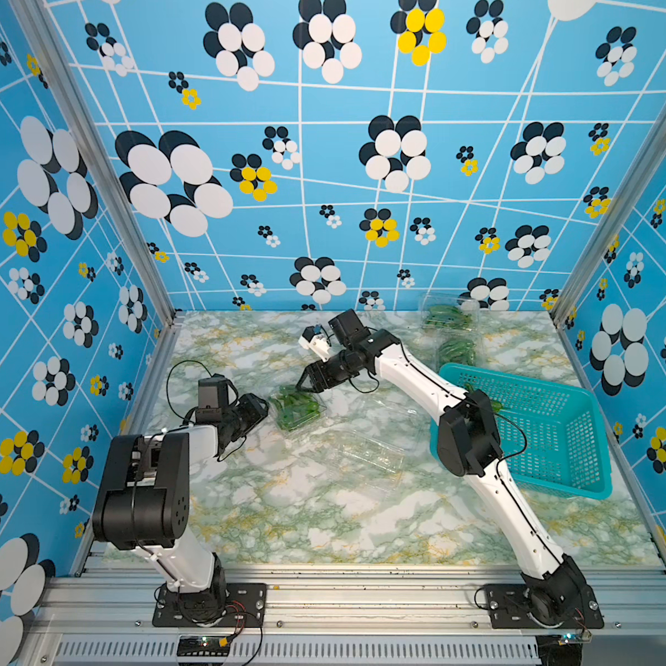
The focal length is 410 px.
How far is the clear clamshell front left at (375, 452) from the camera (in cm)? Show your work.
Edges: (344, 438), (406, 467)
Real size ≈ 15.8 cm
Size in the image = √((406 - 344)² + (467 - 438)²) = 68 px
Depth = focal length × real size / size in the image = 410 × 15.8 / 68 = 95.3 cm
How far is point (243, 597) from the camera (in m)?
0.758
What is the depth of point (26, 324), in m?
0.717
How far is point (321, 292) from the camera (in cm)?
121.0
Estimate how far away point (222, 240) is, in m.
1.074
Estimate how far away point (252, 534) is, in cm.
83.6
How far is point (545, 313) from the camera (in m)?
1.238
